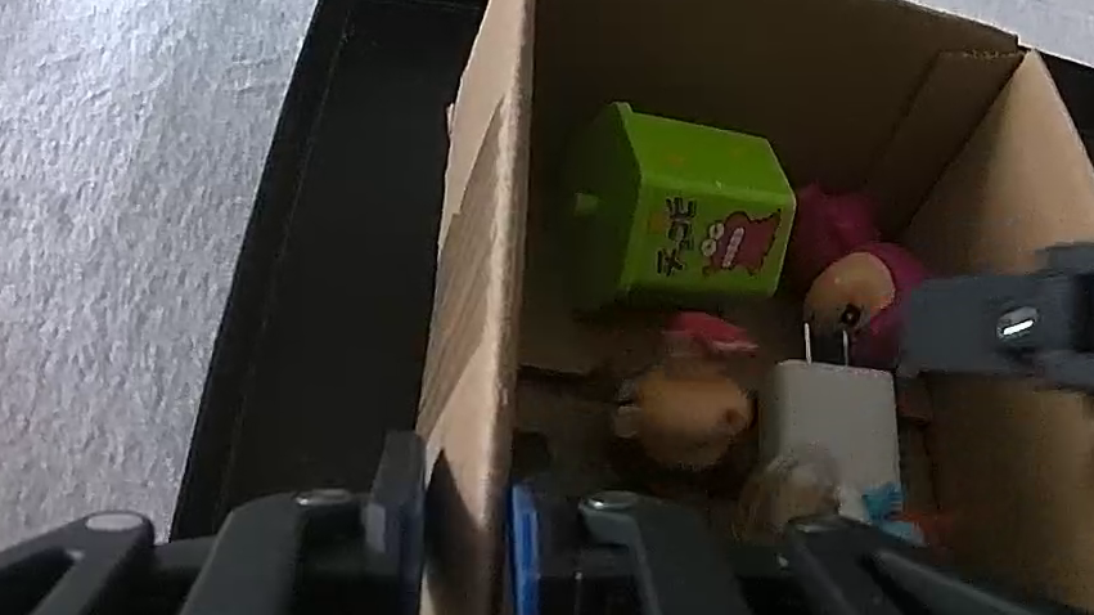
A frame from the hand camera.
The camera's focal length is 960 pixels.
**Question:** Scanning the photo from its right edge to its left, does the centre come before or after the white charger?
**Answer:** after

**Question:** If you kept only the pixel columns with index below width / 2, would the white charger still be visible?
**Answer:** no

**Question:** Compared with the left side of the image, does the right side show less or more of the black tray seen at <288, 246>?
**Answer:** less

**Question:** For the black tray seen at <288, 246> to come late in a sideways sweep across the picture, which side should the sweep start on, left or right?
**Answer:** right

